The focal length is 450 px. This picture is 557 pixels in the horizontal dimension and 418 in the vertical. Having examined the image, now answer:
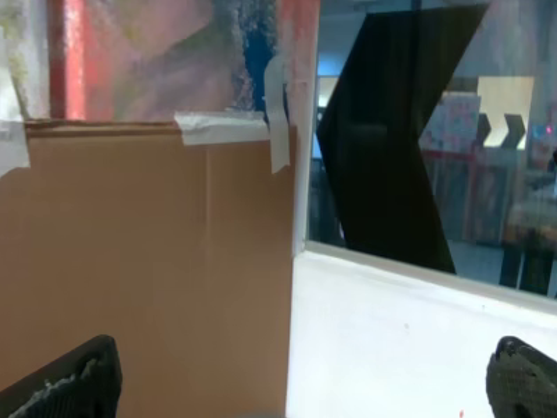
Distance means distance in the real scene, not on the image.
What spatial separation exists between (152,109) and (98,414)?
53.3 cm

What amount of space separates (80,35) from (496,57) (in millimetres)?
550

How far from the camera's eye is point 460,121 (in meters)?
0.680

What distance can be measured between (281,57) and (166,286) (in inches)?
16.17

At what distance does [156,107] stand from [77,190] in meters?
0.146

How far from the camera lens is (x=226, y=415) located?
792mm

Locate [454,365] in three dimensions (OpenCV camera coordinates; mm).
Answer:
(283, 251, 714)

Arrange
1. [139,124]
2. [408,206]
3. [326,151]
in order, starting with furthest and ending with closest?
[326,151], [408,206], [139,124]

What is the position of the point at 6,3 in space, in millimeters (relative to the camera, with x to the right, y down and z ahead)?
(-262, -198, 441)

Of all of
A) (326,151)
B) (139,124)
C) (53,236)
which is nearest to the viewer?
(53,236)

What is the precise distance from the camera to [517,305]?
651 millimetres

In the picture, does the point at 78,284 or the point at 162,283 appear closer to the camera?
the point at 78,284

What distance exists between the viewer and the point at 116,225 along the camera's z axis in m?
0.566

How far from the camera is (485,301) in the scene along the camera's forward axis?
67.5cm

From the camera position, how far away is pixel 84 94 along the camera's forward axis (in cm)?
51.4

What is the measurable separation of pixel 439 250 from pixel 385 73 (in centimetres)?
30.8

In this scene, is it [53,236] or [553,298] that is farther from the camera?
[553,298]

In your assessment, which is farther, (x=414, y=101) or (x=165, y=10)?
(x=414, y=101)

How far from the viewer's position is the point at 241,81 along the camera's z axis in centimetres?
69.4

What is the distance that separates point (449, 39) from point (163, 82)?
427mm

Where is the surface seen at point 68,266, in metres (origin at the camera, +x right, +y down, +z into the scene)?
(-0.238, 0.066, 0.527)

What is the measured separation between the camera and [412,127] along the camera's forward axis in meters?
0.728

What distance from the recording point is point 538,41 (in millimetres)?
599
